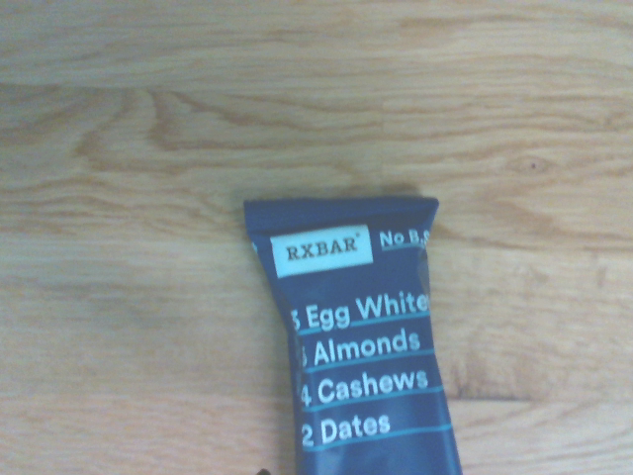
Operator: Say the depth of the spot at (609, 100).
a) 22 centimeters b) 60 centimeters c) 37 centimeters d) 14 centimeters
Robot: a) 22 centimeters
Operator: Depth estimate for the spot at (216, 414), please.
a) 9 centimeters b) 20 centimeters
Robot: b) 20 centimeters
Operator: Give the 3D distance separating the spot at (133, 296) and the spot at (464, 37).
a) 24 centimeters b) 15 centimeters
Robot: b) 15 centimeters
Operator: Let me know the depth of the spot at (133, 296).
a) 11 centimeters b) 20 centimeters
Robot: b) 20 centimeters
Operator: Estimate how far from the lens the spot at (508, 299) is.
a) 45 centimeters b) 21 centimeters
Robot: b) 21 centimeters
